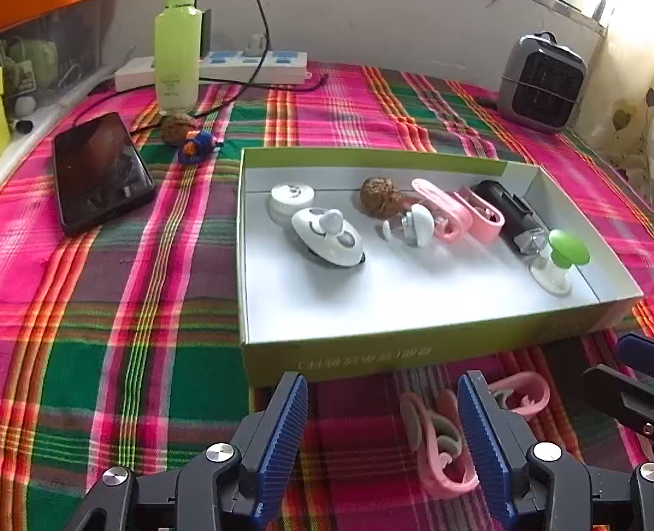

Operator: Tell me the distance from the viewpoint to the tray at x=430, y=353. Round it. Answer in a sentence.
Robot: The distance between the lens and the tray at x=430, y=353 is 0.16 m.
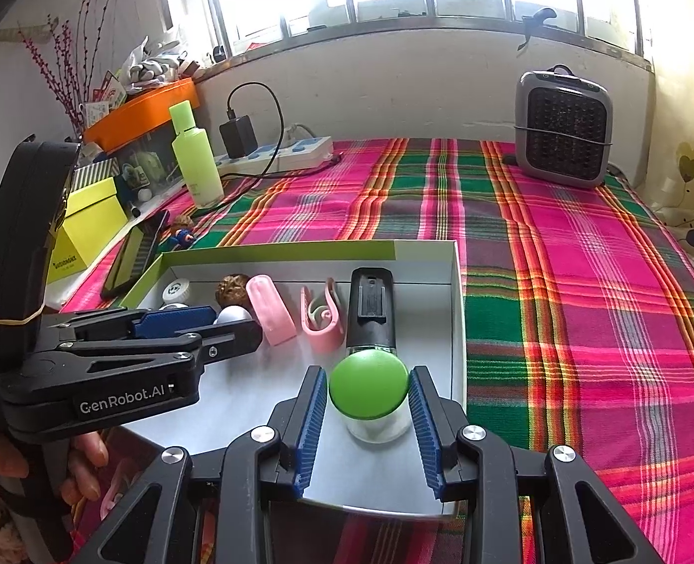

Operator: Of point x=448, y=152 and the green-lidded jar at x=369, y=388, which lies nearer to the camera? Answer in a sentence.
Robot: In this photo, of point x=448, y=152 and the green-lidded jar at x=369, y=388, the one closer to the camera is the green-lidded jar at x=369, y=388.
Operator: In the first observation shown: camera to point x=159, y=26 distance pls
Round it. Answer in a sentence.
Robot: The estimated depth of point x=159, y=26 from the camera is 0.27 m.
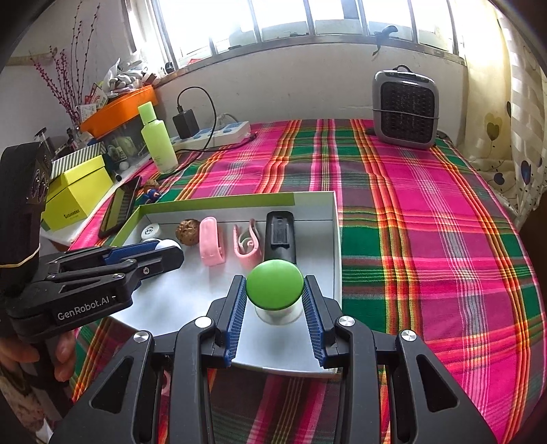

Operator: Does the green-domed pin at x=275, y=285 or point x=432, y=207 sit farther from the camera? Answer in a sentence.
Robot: Checking the green-domed pin at x=275, y=285 against point x=432, y=207, the farther from the camera turns out to be point x=432, y=207.
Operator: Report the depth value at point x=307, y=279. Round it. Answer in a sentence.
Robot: The photo places point x=307, y=279 at a depth of 0.11 m.
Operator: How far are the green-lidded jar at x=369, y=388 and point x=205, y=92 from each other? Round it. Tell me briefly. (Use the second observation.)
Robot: Straight-line distance, the green-lidded jar at x=369, y=388 to point x=205, y=92: 0.73 m.
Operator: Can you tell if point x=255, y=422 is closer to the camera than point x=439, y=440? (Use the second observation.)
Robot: No.
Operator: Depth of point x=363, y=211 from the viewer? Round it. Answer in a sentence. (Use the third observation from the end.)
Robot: The range from the camera to point x=363, y=211 is 0.25 m.
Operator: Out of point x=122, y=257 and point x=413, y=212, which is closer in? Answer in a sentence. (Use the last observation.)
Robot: Comparing point x=122, y=257 and point x=413, y=212, the smaller distance from the camera belongs to point x=122, y=257.
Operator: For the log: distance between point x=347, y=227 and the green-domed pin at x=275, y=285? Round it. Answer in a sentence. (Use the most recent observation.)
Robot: Point x=347, y=227 and the green-domed pin at x=275, y=285 are 0.11 m apart.
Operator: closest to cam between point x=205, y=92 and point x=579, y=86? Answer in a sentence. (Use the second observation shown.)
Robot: Between point x=579, y=86 and point x=205, y=92, the nearer to the camera turns out to be point x=579, y=86.
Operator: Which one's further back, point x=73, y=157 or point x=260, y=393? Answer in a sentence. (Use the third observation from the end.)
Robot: Between point x=73, y=157 and point x=260, y=393, the one lying at greater depth is point x=73, y=157.
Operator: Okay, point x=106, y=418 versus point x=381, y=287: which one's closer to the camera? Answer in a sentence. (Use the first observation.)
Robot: In the depth comparison of point x=106, y=418 and point x=381, y=287, the closer one is point x=106, y=418.
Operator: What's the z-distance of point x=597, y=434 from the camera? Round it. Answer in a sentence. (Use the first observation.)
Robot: The camera sees point x=597, y=434 at a depth of 0.14 m.
